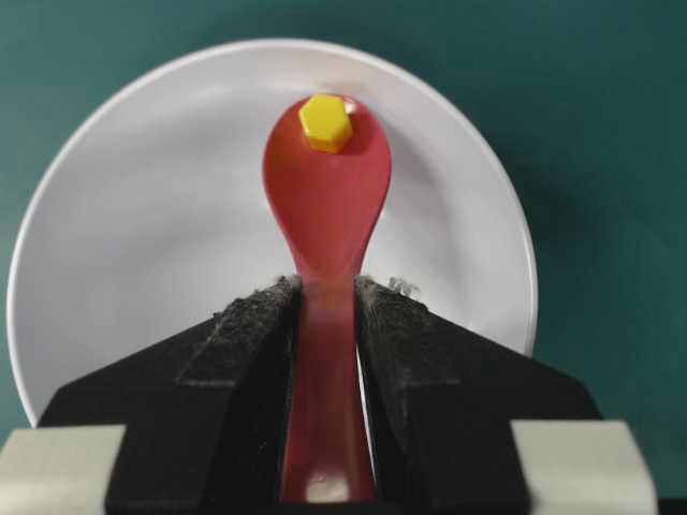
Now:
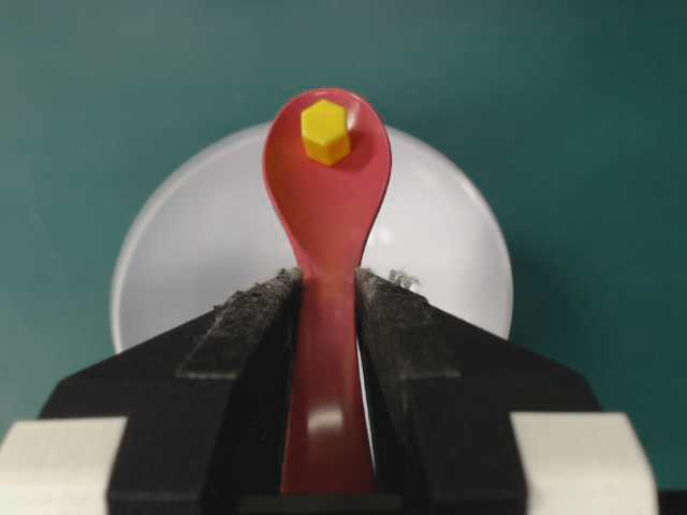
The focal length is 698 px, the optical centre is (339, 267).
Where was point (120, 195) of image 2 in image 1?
[40, 93]
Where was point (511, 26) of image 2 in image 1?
out of view
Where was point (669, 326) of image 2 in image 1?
out of view
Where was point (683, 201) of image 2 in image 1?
out of view
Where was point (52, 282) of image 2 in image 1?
out of view
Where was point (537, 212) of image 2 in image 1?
[582, 133]
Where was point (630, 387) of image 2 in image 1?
[670, 381]
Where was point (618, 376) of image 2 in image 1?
[658, 365]
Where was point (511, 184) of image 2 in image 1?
[552, 88]
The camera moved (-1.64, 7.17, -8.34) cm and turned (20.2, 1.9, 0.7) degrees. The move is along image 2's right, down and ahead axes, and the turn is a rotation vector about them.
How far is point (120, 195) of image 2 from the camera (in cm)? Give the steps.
Match in image 1: (40, 93)
Lens distortion: small
Corrected for the turn = (40, 93) rotated by (-20.2, -1.9, -0.7) degrees = (19, 346)
Parallax in y = 346 - 195 = 151 px
Pixels from centre = 346 - 267 = 79 px
Depth = (focal length · move down - pixels from centre · move ahead) / parallax = (698 · 7.17 - 79 · (-8.34)) / 151 = (5004.66 - (-658.86)) / 151 = 5663.52 / 151 = 37.5 cm
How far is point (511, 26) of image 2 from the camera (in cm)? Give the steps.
Match in image 1: out of view, so can't triangulate
Depth by eye ≈ 42.0 cm
